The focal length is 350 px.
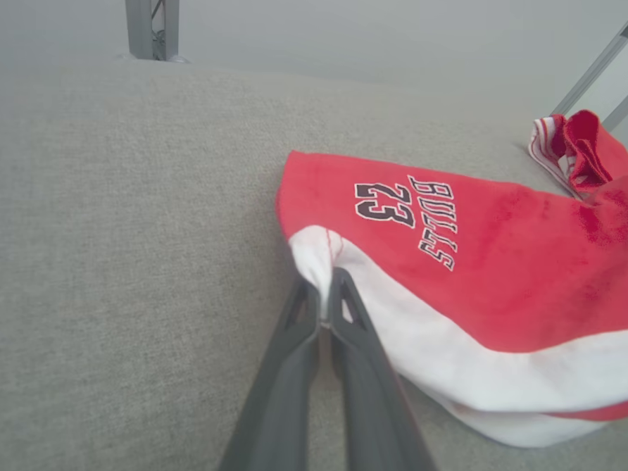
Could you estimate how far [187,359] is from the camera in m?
0.132

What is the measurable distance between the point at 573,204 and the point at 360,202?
5.83 inches

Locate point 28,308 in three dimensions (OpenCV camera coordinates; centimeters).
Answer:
(-10.6, 2.7, 12.9)

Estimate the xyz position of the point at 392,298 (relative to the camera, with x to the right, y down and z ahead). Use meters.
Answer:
(0.030, 0.024, 0.129)

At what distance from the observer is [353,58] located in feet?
2.196

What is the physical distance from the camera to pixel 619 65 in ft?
2.669

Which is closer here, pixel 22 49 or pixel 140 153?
pixel 140 153

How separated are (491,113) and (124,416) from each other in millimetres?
479

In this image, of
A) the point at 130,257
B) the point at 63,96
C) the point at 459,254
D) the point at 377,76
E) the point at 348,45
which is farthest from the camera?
the point at 377,76

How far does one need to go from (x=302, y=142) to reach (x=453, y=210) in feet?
0.385

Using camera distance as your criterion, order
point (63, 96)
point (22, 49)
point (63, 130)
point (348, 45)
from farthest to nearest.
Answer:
point (348, 45)
point (22, 49)
point (63, 96)
point (63, 130)

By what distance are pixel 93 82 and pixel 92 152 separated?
0.082 m

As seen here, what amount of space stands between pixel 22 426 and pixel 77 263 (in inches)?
2.47

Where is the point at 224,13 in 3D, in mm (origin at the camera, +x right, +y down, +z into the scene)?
(-137, -341, 545)

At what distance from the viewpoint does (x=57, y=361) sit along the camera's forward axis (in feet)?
0.394

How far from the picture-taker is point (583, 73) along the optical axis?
2.827 feet

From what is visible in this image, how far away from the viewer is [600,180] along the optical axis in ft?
1.022

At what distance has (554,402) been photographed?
0.411ft

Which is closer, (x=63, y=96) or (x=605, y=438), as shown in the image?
(x=605, y=438)

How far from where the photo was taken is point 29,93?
0.702 ft

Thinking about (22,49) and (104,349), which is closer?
(104,349)

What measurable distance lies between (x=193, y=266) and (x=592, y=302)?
7.40 inches

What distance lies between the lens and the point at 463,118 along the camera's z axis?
387 mm
